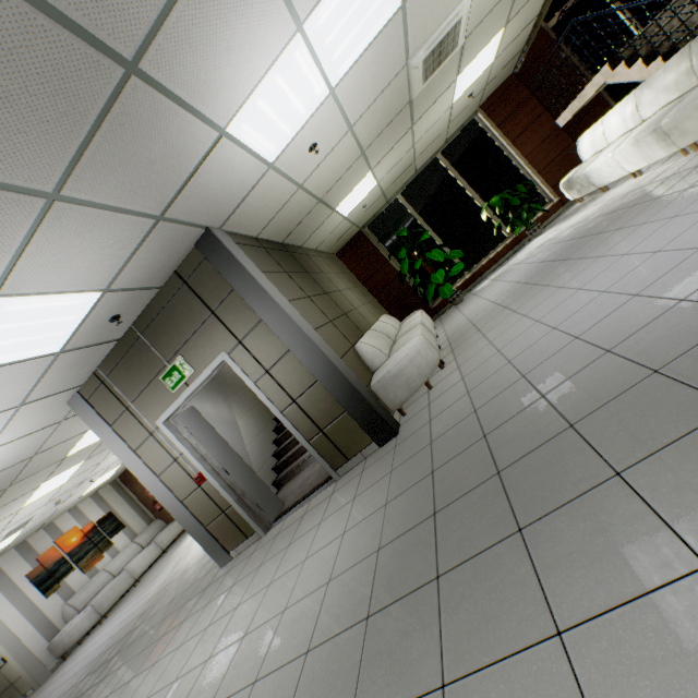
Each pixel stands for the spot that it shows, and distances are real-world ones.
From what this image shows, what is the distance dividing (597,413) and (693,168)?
13.8 ft

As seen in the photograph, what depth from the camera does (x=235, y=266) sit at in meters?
4.09

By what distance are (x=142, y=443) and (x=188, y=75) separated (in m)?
4.52

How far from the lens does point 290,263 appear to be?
18.9 ft

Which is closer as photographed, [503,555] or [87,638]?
[503,555]

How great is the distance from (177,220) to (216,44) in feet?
5.49

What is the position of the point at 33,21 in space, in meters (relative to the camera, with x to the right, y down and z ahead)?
(-1.46, -1.51, 1.61)

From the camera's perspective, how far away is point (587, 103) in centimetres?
803

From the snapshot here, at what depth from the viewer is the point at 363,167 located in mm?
6148

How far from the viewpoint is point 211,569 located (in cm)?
551

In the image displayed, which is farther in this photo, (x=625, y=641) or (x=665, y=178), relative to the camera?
(x=665, y=178)

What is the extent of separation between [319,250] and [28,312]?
20.1 ft

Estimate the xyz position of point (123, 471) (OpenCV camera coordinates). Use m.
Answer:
(-8.64, 4.70, 13.38)

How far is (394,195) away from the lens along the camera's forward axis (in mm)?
9375

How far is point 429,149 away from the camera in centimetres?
838

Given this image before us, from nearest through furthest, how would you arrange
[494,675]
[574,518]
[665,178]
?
1. [494,675]
2. [574,518]
3. [665,178]

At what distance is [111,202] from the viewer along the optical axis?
9.07 ft

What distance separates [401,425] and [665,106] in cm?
607

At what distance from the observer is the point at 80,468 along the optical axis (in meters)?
8.43

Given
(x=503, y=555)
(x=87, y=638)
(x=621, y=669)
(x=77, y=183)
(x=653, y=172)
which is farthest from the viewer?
(x=87, y=638)

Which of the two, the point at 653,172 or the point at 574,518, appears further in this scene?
the point at 653,172

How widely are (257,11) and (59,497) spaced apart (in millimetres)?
11704

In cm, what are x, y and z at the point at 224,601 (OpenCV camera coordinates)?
(-139, 282, 389)
